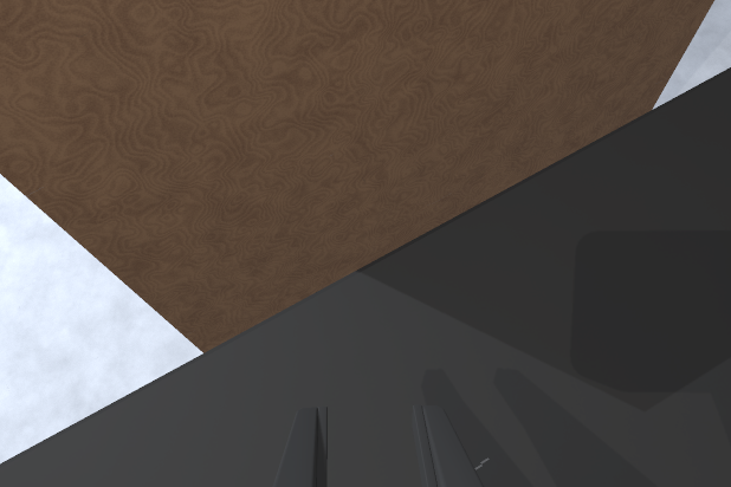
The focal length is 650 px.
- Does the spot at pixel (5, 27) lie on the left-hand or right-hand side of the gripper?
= left
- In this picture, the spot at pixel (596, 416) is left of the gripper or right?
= right
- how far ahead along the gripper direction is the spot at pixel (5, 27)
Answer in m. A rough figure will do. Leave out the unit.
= 0.27
